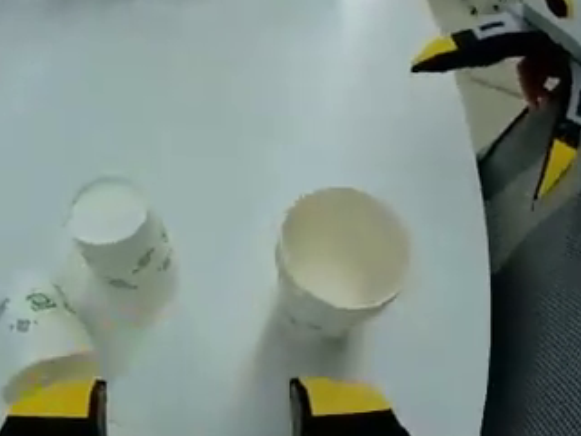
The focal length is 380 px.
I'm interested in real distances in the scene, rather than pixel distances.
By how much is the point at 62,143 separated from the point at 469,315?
1.386ft

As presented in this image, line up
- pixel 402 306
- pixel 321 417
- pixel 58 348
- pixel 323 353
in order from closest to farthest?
pixel 321 417 < pixel 58 348 < pixel 323 353 < pixel 402 306

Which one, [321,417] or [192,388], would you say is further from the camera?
[192,388]

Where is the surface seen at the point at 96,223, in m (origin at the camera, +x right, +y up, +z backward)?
(-0.111, -0.004, -0.202)

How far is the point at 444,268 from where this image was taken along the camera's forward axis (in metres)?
0.31

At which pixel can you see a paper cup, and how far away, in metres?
(339, 261), 0.222 metres

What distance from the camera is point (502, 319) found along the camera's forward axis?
31.4 cm

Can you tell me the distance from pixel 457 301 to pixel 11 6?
932 millimetres

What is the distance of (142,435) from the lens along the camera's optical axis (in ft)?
0.69

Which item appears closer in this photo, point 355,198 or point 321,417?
point 321,417

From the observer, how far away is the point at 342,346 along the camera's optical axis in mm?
264

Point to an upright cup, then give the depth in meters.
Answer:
[116,236], 0.198 meters

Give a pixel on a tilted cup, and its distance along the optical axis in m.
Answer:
[44,333], 0.176 m

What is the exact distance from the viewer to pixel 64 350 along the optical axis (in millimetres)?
173

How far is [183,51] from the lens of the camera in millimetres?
456

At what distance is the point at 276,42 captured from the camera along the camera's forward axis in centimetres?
48.2

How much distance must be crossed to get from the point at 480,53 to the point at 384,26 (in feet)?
1.00

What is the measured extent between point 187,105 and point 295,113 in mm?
118

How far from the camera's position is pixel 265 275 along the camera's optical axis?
0.946ft

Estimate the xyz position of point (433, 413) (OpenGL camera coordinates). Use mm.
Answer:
(112, -139, -241)

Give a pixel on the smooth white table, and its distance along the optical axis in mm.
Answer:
(205, 58), 448 mm
